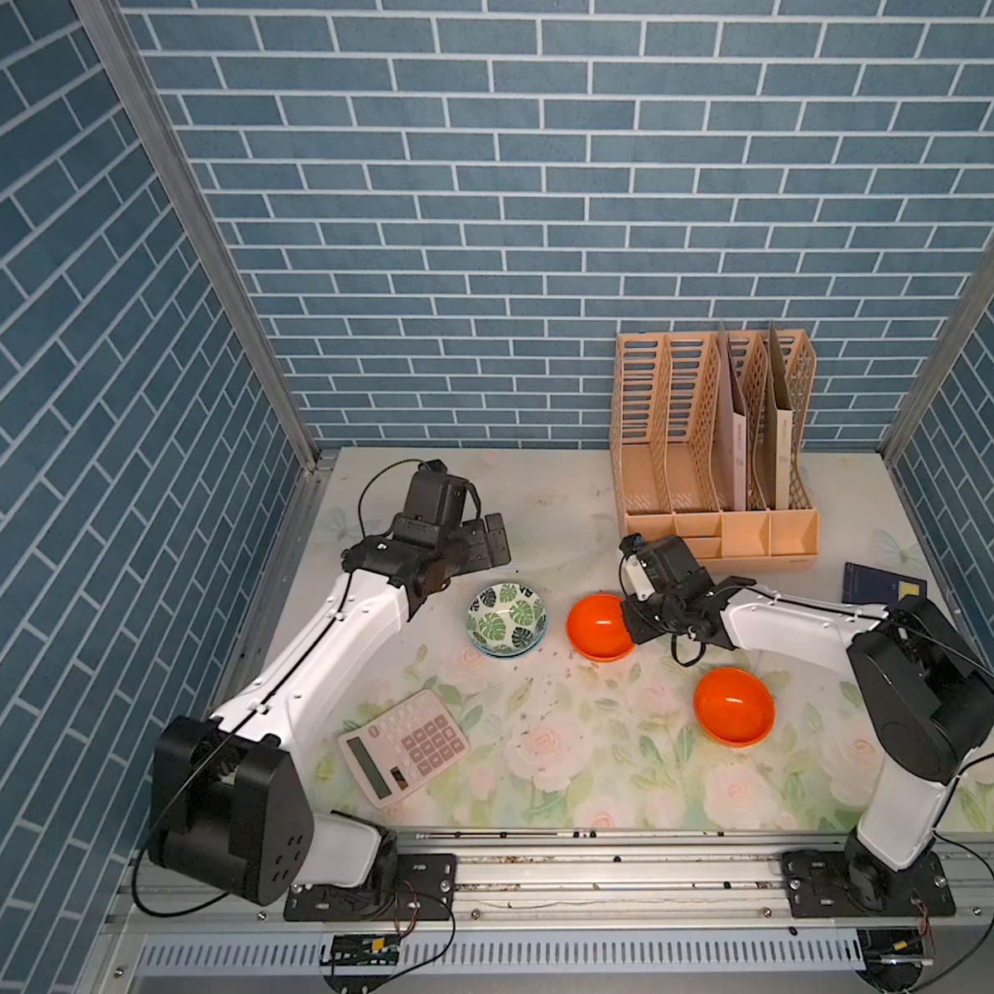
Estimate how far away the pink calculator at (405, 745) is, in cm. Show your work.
True span: about 11.2 cm
Endpoints: (386, 710), (424, 780)
Span in the image = sqrt((424 - 386)^2 + (780 - 710)^2) = 80 px
Focal length: about 610 px
Distance from the camera = focal length * true span / span in the image = 610 * 11.2 / 80 = 85.4 cm
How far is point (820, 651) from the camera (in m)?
0.572
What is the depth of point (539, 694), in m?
0.922
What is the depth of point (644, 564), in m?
0.777
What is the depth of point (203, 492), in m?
0.925
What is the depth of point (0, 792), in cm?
59.1
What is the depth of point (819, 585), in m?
1.043
